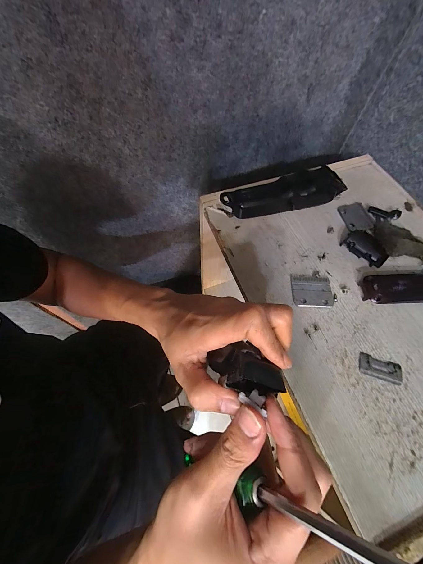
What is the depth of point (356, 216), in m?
0.327
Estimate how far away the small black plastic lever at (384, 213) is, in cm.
32.7
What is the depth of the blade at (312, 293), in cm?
27.4
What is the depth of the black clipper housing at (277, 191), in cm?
31.3
